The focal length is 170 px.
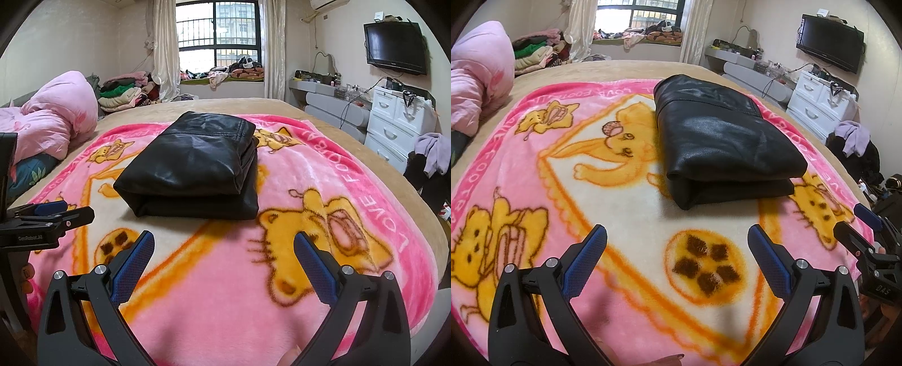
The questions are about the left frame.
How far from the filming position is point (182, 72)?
2.517m

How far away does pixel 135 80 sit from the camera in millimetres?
1770

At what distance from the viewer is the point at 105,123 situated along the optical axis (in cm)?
113.6

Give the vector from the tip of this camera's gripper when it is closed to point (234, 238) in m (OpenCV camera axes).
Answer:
(0.013, 0.035, 0.093)

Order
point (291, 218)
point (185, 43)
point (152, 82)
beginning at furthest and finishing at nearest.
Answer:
1. point (185, 43)
2. point (152, 82)
3. point (291, 218)

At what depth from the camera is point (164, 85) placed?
227.5cm

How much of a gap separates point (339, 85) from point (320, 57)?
2.627ft

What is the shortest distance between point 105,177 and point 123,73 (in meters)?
2.933

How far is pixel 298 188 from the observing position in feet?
0.982

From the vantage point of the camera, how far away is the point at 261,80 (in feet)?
8.055

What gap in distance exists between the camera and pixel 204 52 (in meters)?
2.676

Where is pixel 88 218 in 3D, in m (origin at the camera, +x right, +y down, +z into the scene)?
(-0.144, 0.036, 0.139)

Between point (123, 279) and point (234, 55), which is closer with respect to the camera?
point (123, 279)

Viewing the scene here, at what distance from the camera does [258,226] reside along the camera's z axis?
23.7 centimetres

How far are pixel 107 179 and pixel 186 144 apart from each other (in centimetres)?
26.7

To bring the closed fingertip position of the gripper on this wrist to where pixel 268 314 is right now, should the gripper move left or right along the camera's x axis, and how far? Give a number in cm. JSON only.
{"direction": "right", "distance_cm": 4.1}

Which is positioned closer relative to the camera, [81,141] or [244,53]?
[81,141]

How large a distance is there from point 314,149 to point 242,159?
300 millimetres

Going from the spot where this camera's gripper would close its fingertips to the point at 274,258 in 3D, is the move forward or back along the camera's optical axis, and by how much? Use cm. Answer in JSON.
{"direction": "forward", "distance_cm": 5.7}

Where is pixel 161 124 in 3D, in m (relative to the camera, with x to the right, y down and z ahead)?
(-0.303, -0.288, 0.762)

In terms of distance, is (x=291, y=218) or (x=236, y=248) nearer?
(x=236, y=248)

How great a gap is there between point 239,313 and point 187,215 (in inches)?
6.37

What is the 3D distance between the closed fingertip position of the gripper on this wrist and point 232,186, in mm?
77

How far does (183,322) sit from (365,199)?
14.72 inches

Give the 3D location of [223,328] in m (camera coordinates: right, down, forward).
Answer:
(-0.001, 0.135, 0.121)

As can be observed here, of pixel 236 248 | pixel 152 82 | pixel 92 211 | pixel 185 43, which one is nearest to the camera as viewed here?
pixel 92 211

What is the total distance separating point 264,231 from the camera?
0.227 meters
